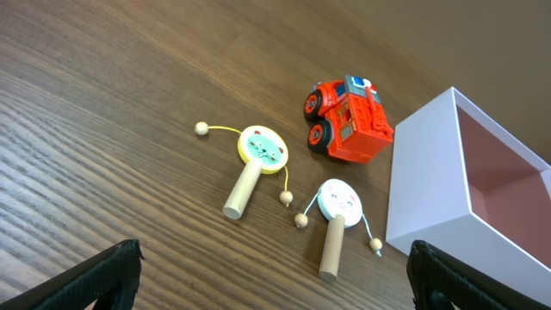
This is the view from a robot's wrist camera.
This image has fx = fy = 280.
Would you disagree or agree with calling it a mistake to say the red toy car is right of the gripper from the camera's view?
disagree
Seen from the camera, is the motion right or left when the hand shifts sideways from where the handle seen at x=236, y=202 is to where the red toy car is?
right
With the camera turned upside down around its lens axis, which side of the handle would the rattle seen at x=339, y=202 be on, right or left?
left
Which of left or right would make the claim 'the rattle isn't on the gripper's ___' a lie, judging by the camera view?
right
